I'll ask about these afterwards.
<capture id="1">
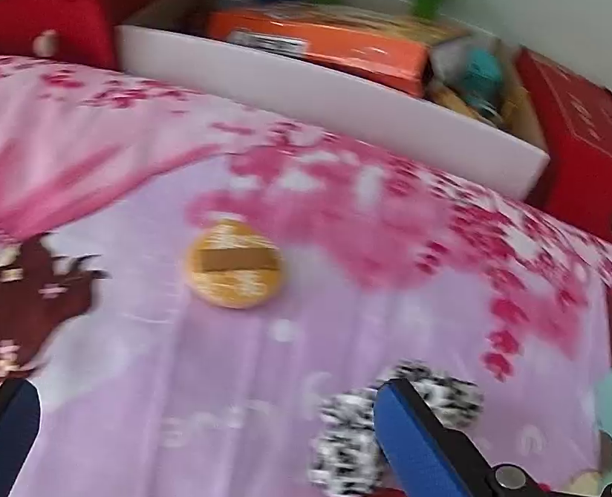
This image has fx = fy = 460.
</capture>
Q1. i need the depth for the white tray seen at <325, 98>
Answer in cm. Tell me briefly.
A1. 37.6 centimetres from the camera.

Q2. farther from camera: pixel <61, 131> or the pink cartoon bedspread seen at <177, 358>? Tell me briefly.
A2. Pixel <61, 131> is more distant.

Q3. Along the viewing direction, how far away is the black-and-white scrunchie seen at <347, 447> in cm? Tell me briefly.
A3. Its depth is about 17.8 centimetres.

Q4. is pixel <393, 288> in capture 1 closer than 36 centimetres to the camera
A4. Yes

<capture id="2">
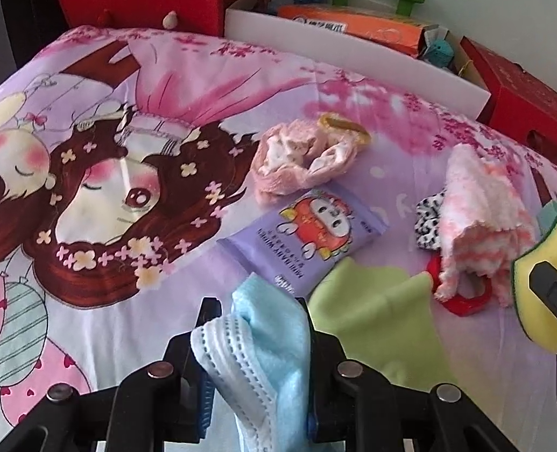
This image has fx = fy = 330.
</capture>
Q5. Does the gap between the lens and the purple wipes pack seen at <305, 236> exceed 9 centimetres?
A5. Yes

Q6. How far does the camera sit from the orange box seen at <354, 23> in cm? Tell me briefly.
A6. 40.7 centimetres or so.

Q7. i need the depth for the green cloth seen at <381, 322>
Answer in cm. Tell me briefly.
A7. 18.2 centimetres or so.

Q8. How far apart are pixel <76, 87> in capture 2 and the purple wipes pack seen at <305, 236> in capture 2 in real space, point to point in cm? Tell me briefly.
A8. 27.5 centimetres

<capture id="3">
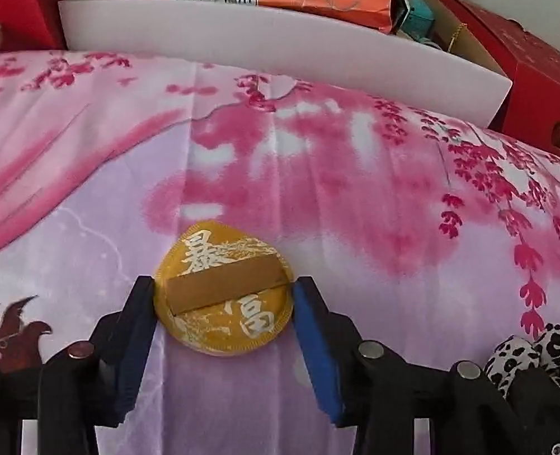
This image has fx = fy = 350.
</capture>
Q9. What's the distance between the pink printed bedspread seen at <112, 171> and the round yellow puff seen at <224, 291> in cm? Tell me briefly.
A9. It comes to 8.9 centimetres.

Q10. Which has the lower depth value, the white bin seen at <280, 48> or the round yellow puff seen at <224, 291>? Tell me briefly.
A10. That's the round yellow puff.

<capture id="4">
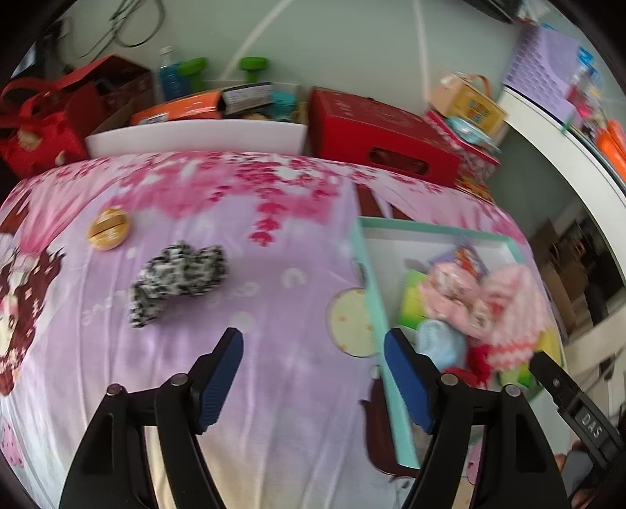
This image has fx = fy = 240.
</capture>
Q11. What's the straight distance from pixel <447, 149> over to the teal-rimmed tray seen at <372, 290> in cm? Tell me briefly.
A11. Just about 45.5 centimetres.

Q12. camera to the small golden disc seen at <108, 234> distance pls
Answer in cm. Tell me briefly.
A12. It's about 17.4 centimetres away.

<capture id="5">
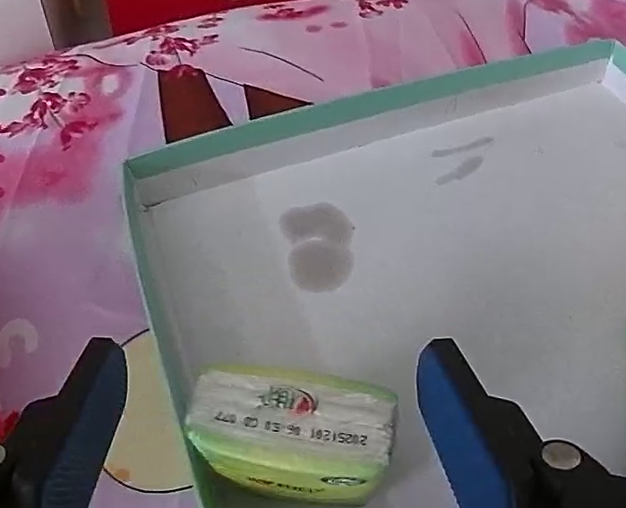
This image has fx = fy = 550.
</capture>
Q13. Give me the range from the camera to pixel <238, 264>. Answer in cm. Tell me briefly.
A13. Somewhere near 22.4 centimetres.

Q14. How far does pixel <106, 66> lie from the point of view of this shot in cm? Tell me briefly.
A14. I'd say 30.3 centimetres.

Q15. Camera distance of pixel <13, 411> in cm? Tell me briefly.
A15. About 18.1 centimetres.

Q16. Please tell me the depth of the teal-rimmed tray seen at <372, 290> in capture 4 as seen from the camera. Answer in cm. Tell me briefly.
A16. Somewhere near 19.4 centimetres.

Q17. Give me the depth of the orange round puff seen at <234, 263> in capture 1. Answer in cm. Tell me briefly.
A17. Depth: 23.8 centimetres.

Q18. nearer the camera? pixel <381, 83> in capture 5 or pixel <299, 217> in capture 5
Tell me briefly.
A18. pixel <299, 217> in capture 5

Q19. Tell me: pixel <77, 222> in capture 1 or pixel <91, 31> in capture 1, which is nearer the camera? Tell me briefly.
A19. That would be pixel <77, 222> in capture 1.

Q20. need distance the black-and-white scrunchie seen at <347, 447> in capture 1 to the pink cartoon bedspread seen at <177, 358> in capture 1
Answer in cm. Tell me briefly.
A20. Roughly 9.4 centimetres in a straight line.

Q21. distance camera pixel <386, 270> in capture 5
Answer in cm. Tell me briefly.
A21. Roughly 22.2 centimetres from the viewpoint.

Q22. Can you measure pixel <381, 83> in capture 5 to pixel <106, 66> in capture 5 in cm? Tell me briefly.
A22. Estimated: 16.4 centimetres.

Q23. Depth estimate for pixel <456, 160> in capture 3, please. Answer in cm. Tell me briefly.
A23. Its depth is about 20.9 centimetres.

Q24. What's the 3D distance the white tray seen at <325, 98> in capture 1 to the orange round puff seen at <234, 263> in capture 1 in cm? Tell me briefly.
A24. Straight line: 20.1 centimetres.

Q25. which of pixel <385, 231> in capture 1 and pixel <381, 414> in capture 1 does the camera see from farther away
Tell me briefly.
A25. Pixel <385, 231> in capture 1, I'd say.

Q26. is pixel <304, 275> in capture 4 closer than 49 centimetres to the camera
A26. Yes

